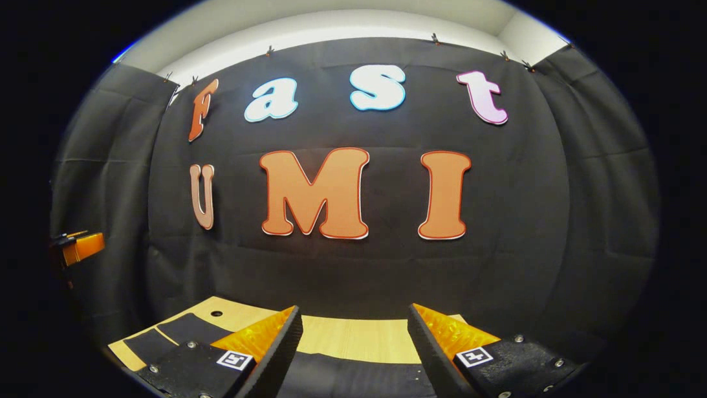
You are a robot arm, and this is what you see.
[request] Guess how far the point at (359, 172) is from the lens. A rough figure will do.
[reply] about 24 inches
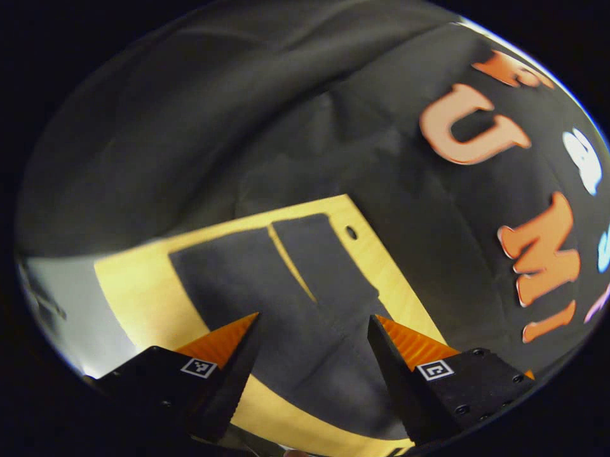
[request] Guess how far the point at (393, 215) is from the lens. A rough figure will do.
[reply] about 29 inches
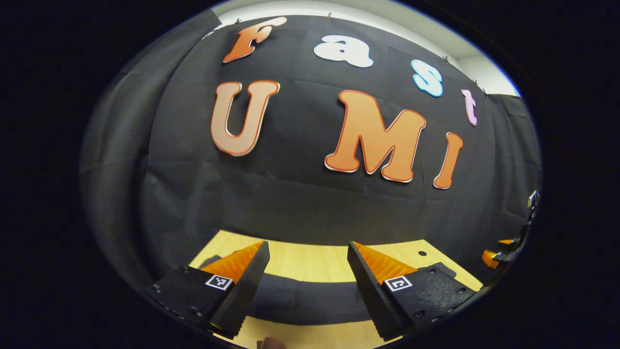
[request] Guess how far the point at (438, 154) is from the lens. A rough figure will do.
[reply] about 19 inches
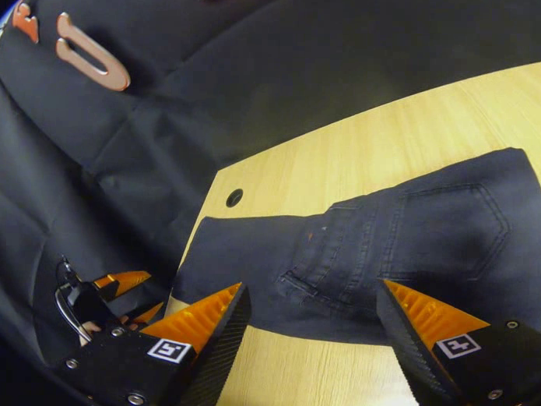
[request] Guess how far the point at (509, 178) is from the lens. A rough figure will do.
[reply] about 6 inches
